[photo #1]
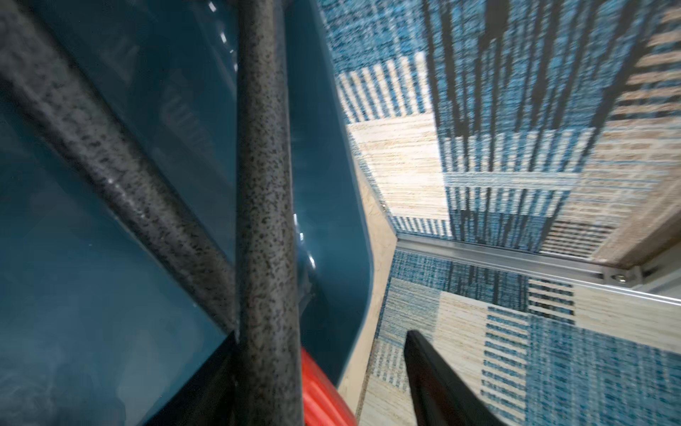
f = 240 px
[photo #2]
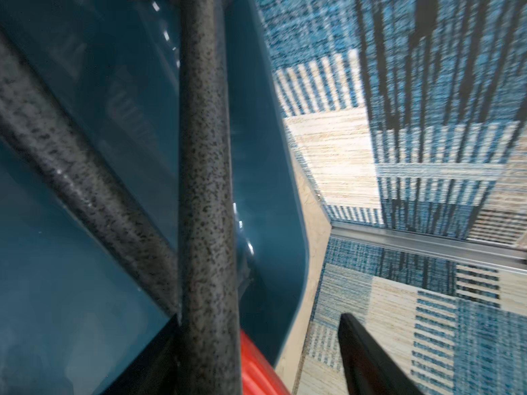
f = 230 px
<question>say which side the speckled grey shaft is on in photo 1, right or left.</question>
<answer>Left</answer>
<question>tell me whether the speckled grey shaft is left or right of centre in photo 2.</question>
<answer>Left</answer>
